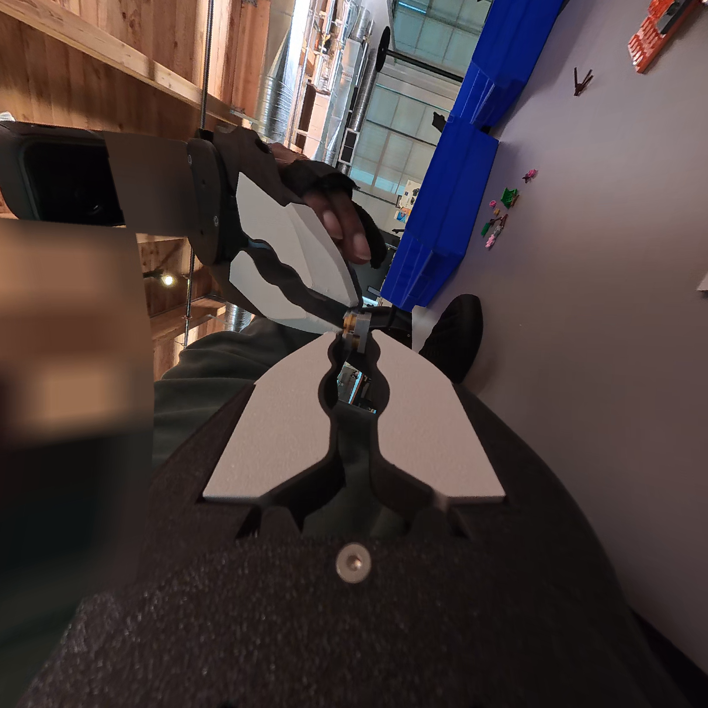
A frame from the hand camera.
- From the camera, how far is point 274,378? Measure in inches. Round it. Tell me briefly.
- Relative to the camera, point 274,378 sits at a depth of 4 inches.
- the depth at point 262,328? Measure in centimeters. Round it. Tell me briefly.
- The camera sees point 262,328 at a depth of 44 centimeters.
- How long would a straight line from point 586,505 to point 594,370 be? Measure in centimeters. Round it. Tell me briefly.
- distance from point 586,505 to point 594,370 is roughly 6 centimeters
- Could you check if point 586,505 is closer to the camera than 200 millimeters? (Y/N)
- Y.
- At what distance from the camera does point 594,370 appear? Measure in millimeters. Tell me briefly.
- The distance between the lens and point 594,370 is 129 millimeters.
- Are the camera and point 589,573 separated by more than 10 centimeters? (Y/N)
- N.
